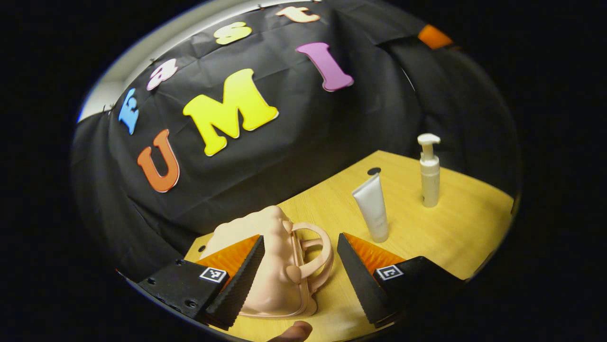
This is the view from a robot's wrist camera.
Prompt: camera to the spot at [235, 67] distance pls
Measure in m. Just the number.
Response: 0.411

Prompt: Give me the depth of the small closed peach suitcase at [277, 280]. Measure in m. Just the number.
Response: 0.132

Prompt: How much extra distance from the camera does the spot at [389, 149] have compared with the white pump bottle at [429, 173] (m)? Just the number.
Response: 0.407

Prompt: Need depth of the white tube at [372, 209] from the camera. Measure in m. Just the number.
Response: 0.188

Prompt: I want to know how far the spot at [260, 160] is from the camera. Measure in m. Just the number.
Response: 0.536

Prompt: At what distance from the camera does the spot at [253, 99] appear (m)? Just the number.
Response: 0.461

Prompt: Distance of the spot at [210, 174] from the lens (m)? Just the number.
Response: 0.526

